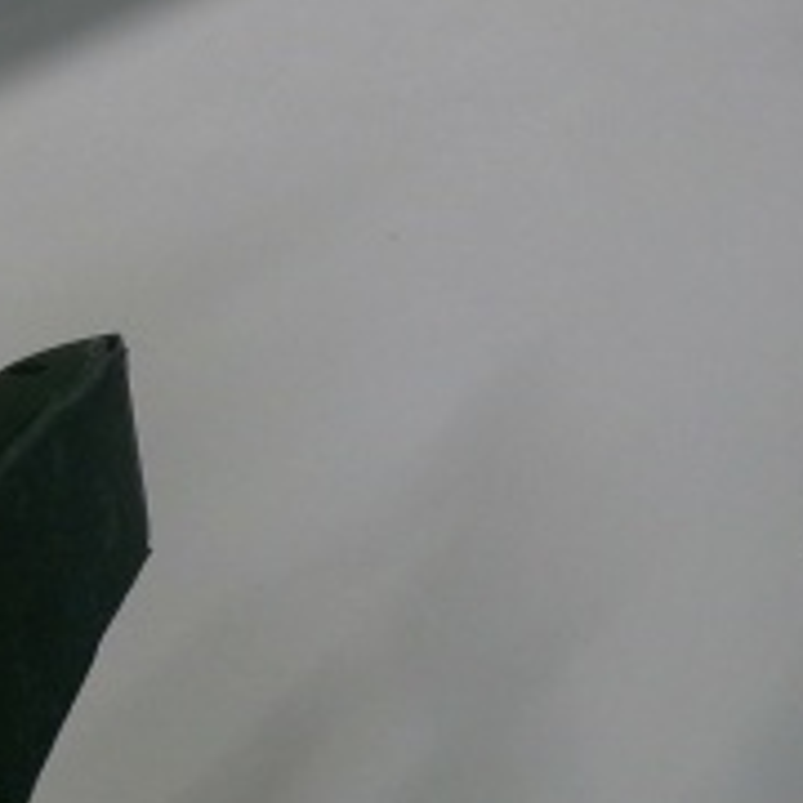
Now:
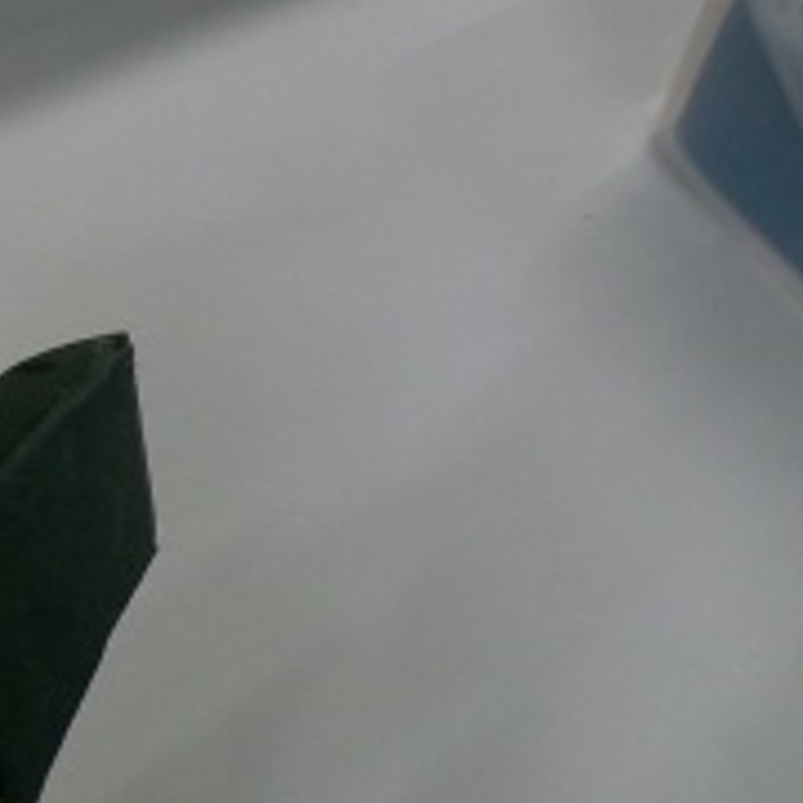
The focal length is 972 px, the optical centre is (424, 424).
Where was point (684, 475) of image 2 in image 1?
[503, 488]
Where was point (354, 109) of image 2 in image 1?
[150, 152]
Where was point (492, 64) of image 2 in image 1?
[292, 92]
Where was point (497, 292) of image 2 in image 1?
[304, 324]
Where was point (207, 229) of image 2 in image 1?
[0, 293]
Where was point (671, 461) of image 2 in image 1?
[489, 476]
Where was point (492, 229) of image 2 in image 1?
[297, 260]
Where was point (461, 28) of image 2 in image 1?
[258, 59]
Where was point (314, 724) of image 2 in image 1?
[130, 793]
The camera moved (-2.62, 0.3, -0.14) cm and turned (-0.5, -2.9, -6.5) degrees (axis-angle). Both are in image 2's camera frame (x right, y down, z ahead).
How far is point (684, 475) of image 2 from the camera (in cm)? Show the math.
Match in image 1: (503, 488)
Lens distortion: small
Without the rotation = (503, 488) rotated by (0.5, 2.9, 6.5) degrees = (545, 491)
Parallax in x = 545 - 684 = -139 px
Pixels from centre = 545 - 424 = 121 px
Depth = (focal length × move right - pixels from centre × move ahead) / parallax = (972 × (-2.62) - 121 × (-0.14)) / (-139) = (-2546.64 - (-16.94)) / (-139) = -2529.7 / (-139) = 18.2 cm
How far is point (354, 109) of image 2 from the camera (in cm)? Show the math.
Match in image 1: (150, 152)
Lens distortion: small
Without the rotation = (150, 152) rotated by (0.5, 2.9, 6.5) degrees = (234, 120)
Parallax in x = 234 - 354 = -120 px
Pixels from centre = 234 - 424 = -190 px
Depth = (focal length × move right - pixels from centre × move ahead) / parallax = (972 × (-2.62) - (-190) × (-0.14)) / (-120) = (-2546.64 - 26.6) / (-120) = -2573.24 / (-120) = 21.4 cm
